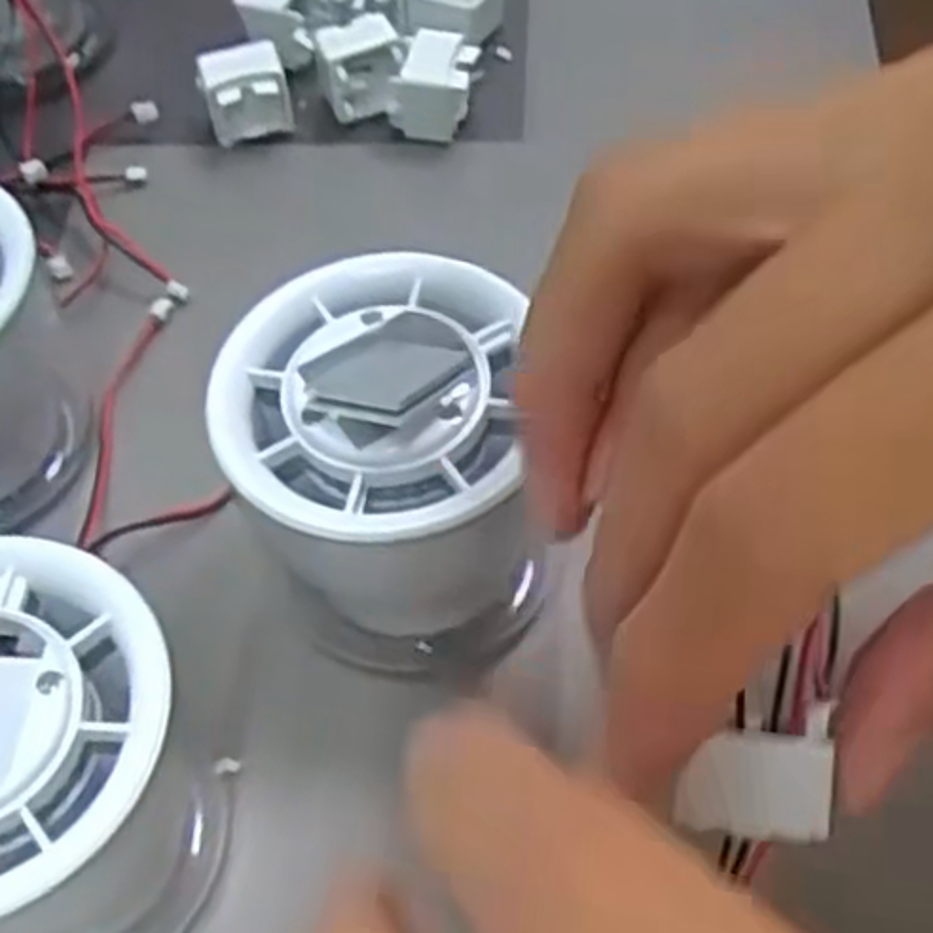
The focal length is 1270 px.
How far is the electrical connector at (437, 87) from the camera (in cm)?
31.5
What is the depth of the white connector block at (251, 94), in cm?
31.7
